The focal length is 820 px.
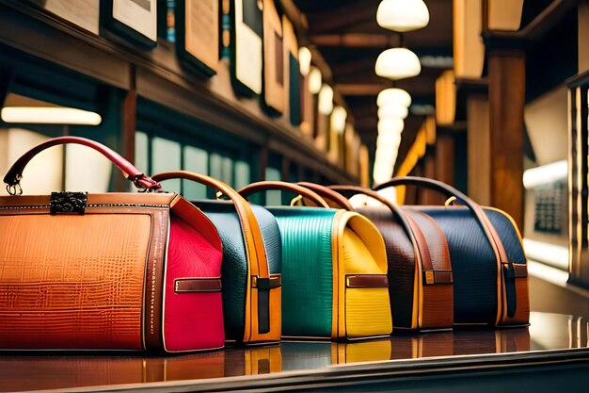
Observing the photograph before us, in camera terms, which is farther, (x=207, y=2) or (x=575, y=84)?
(x=575, y=84)

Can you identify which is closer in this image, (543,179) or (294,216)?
(294,216)

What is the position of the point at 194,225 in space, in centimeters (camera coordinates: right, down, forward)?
(-18, 5, 150)

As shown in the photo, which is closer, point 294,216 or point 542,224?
point 294,216

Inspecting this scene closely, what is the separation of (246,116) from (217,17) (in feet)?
2.03

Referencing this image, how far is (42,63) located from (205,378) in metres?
1.07

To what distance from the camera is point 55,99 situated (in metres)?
2.00

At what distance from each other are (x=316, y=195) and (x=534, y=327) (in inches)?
27.0

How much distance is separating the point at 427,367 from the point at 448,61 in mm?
4236

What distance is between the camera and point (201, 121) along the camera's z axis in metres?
3.07

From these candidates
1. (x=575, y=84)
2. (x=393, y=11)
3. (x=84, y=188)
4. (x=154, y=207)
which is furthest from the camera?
(x=393, y=11)

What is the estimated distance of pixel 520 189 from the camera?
448 cm

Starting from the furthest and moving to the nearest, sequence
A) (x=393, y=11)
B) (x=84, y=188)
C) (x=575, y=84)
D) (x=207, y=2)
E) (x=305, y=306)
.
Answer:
(x=393, y=11) → (x=575, y=84) → (x=207, y=2) → (x=84, y=188) → (x=305, y=306)

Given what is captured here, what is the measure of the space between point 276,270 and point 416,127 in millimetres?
8011

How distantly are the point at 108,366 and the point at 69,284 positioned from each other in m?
0.17

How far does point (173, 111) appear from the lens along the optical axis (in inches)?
110

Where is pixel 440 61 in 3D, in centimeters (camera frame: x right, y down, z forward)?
(97, -90, 549)

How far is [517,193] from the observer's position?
448cm

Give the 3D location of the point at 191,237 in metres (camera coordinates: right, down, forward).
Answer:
(-0.18, 0.07, 1.48)

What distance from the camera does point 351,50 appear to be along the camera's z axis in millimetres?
5105

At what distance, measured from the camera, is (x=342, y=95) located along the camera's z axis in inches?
231

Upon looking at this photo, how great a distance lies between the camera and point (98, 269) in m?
1.38

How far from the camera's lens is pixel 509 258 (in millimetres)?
2035
